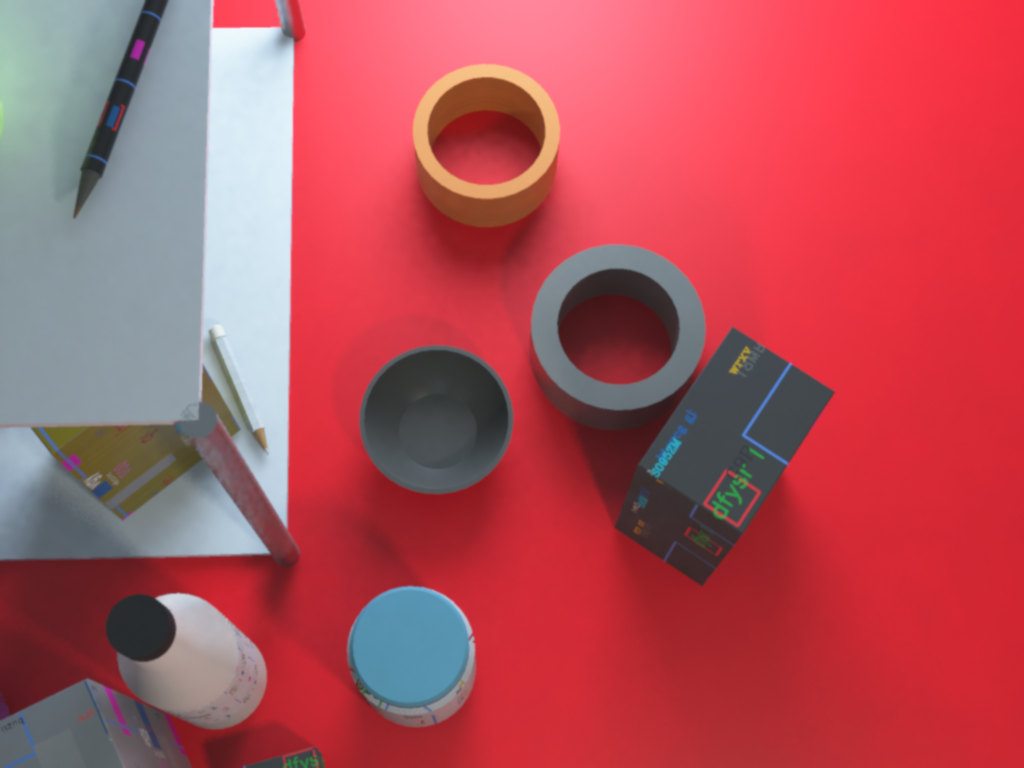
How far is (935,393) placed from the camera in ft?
3.394

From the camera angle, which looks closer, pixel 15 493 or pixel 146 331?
pixel 146 331

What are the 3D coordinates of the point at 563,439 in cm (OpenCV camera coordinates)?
(3.3, 3.5, 102.3)

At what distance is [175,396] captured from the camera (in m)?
0.697

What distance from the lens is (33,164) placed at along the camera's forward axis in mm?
727

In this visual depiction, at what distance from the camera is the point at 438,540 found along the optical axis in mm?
1003

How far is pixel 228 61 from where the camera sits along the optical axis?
108.8cm

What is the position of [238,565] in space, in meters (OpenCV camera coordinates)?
(-0.170, 0.113, 0.997)

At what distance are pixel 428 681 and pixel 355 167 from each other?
37.2cm

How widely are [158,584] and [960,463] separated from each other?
0.509 m

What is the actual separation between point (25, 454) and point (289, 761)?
0.262 metres

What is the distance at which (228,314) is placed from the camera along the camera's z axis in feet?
3.402

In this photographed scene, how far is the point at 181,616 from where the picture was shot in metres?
0.807

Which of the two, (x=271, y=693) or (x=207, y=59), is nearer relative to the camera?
(x=207, y=59)

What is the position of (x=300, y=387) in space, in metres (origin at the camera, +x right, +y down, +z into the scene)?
(-0.135, 0.002, 1.030)

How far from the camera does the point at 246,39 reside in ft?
3.587

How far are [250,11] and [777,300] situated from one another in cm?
41.1

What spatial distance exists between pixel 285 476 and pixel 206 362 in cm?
9.2

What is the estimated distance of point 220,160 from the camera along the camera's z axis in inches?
42.03

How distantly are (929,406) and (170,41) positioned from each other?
54.2 cm
